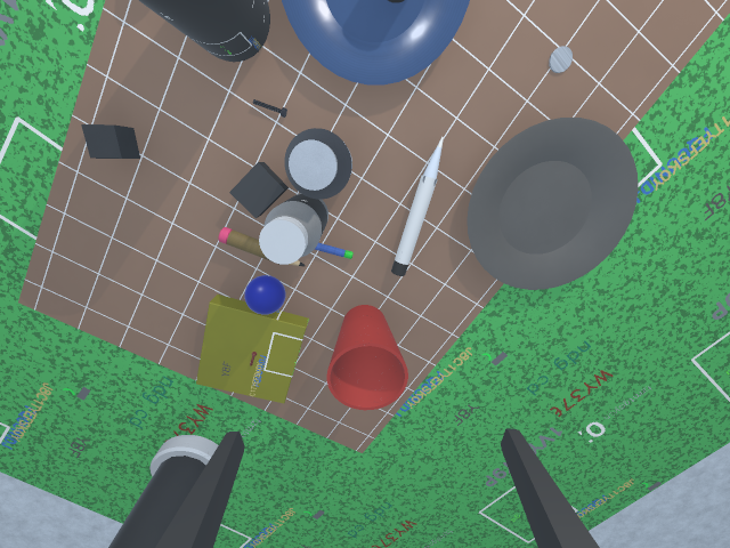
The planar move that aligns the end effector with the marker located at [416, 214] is 48 mm right and 13 mm up.
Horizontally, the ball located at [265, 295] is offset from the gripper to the left.
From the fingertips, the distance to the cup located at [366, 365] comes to 212 mm.
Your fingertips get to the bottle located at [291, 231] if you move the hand 50 mm left, 34 mm up and 118 mm forward.
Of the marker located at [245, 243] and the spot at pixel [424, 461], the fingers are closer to the marker located at [245, 243].
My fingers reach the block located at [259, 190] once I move 97 mm left, 37 mm up and 212 mm forward.
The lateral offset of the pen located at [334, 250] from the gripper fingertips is 33 mm left.
